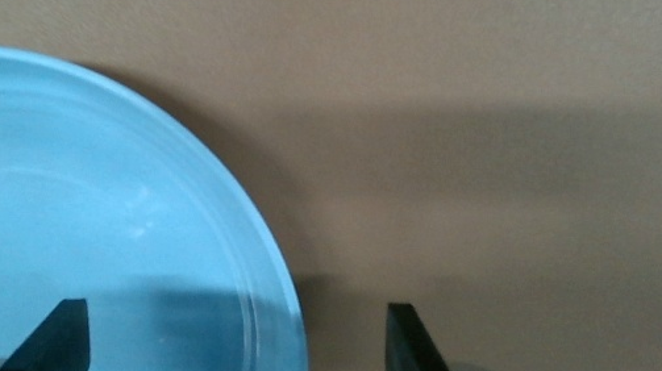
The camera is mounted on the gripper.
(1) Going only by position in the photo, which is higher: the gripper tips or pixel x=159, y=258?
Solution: pixel x=159, y=258
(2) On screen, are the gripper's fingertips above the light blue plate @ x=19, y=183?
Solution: no
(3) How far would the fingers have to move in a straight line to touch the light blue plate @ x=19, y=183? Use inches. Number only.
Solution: 3.5
